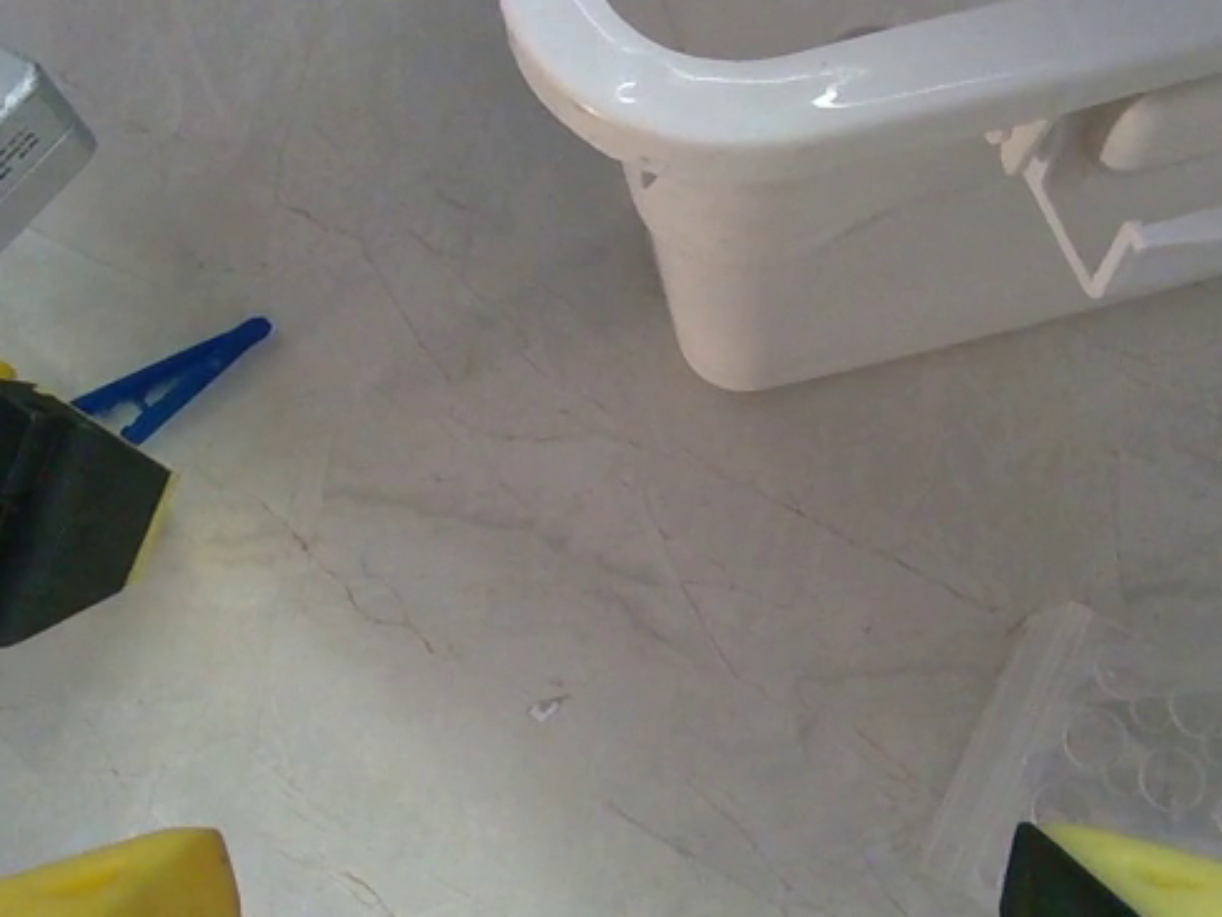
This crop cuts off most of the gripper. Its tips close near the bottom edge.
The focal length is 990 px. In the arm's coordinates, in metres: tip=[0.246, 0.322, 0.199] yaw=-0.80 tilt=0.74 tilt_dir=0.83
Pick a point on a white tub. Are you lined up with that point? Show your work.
White tub: at (830, 204)
Going straight down, the gripper lands at: (659, 821)
Offset right in the image ≈ 0.035 m
Offset up in the image ≈ 0.104 m
Image right, in the arm's axes = (cos(yaw), sin(yaw)) = (cos(-0.80), sin(-0.80)) = (0.697, -0.717)
Image up, in the arm's axes = (-sin(yaw), cos(yaw)) = (0.717, 0.697)
Move = offset right × image right + offset up × image up = 0.035 × (0.697, -0.717) + 0.104 × (0.717, 0.697) = (0.099, 0.047) m
Target = tip + move = (0.246, 0.322) + (0.099, 0.047) = (0.345, 0.369) m
Distance to move = √(0.099² + 0.047²) = 0.110 m
Lined up (within 0.02 m)? 0.110 ≥ 0.02, so no
